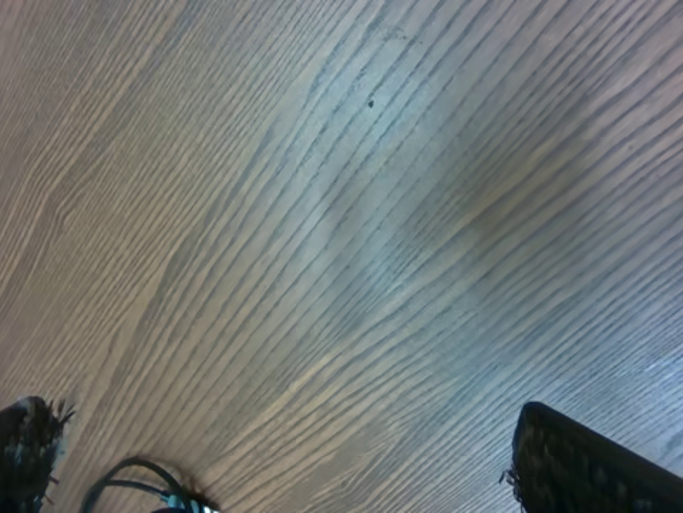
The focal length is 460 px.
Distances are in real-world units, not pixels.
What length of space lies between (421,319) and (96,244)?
9.20 inches

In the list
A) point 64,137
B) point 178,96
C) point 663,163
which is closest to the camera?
point 663,163

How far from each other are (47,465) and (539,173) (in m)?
0.251

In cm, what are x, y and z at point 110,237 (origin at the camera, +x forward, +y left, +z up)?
(31.5, 16.6, 1.4)

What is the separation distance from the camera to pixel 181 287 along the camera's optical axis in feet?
1.025

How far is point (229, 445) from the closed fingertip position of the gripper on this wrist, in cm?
27.2

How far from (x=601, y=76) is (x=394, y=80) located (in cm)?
10.1

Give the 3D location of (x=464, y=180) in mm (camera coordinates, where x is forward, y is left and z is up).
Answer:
(264, -67, 42)

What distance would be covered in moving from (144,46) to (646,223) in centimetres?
30.5

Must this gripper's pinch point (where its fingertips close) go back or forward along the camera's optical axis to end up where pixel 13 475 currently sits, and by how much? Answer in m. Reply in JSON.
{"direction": "back", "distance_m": 0.023}

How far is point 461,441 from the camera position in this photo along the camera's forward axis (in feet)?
0.981

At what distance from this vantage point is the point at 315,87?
0.876 feet

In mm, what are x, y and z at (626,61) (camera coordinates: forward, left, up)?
(239, -138, 95)

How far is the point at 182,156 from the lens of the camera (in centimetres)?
29.1

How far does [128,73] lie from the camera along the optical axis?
0.286m

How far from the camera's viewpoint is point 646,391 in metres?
0.272

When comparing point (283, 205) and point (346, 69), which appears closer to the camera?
point (346, 69)

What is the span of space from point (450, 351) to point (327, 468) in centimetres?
12.2

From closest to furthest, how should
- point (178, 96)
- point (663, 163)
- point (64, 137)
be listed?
point (663, 163)
point (178, 96)
point (64, 137)

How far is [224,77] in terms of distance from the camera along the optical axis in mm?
276

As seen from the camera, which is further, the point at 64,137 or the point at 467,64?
the point at 64,137

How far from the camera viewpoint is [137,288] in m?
0.320

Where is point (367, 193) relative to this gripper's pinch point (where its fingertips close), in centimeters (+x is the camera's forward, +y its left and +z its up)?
(18.1, -2.5, 7.2)

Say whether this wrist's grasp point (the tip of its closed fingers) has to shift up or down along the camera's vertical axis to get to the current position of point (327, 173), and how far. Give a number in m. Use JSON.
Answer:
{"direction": "up", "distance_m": 0.084}

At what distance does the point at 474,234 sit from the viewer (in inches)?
10.62

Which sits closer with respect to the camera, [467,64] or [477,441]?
[467,64]
